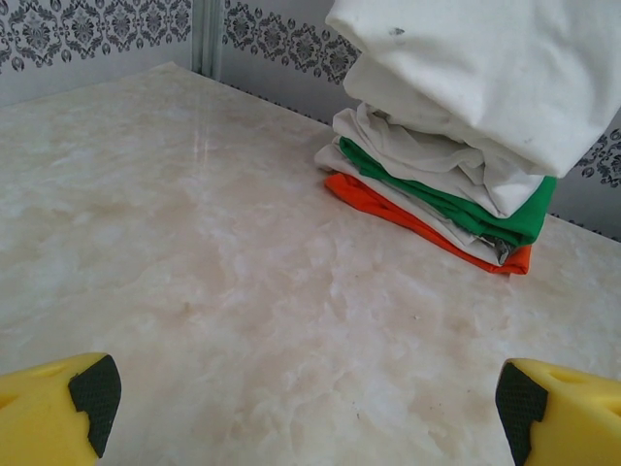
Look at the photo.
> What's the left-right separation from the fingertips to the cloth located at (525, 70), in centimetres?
Right 15.2 cm
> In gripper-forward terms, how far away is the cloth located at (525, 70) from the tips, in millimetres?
220 mm
